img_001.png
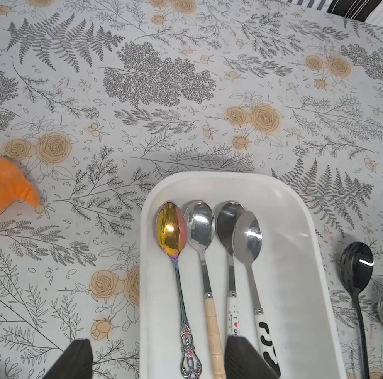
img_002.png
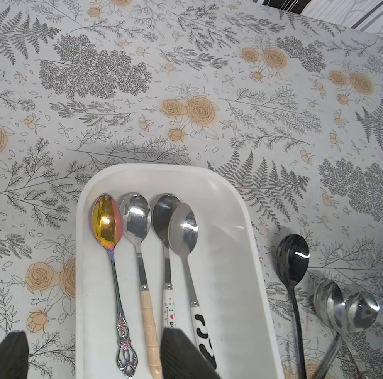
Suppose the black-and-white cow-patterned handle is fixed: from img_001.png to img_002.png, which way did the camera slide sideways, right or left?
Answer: right
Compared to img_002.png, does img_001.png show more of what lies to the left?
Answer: yes
